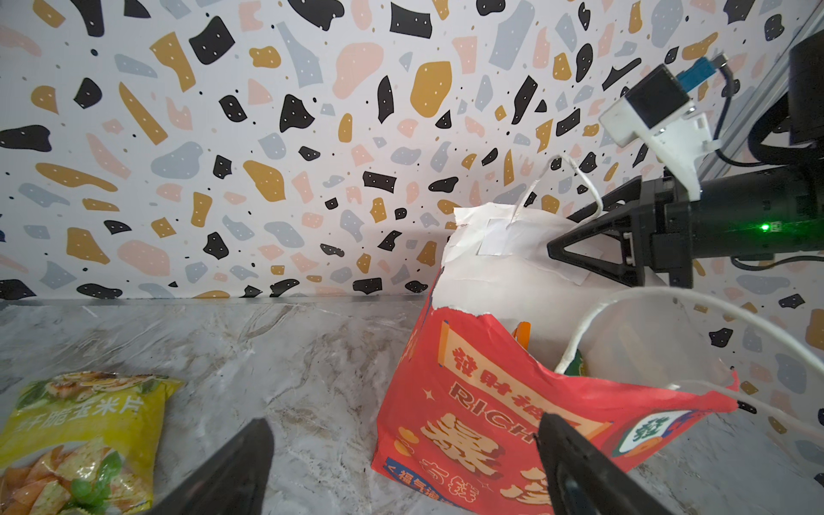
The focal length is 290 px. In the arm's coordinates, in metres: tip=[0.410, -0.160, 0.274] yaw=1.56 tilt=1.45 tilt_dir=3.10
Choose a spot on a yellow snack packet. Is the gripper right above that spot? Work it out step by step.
Yellow snack packet: pixel (81, 433)
Going straight down, the gripper lands: below the image
Offset right in the image ≈ -0.248 m
Offset up in the image ≈ 0.083 m
Image right, in the arm's axes = (cos(yaw), sin(yaw)) = (cos(1.56), sin(1.56)) = (0.011, 1.000)
Image up, in the arm's axes = (-sin(yaw), cos(yaw)) = (-1.000, 0.011)
Move = offset right · image right + offset up · image up = -0.248 · (0.011, 1.000) + 0.083 · (-1.000, 0.011) = (-0.086, -0.247) m
Goal = tip + move = (0.410, -0.160) + (-0.086, -0.247) = (0.324, -0.407) m
Distance to move = √((-0.086)² + (-0.247)²) = 0.262 m
Lined up (within 0.02 m)? 0.262 ≥ 0.02, so no
